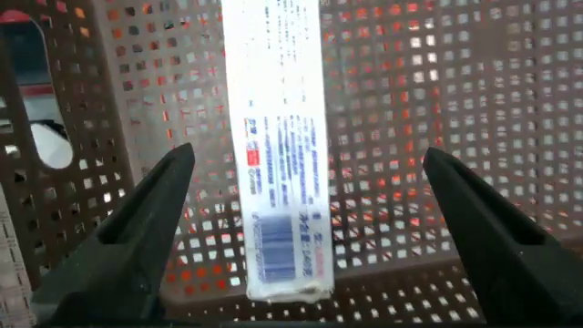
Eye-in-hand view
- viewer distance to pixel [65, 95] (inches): 7
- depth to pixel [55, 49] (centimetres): 17
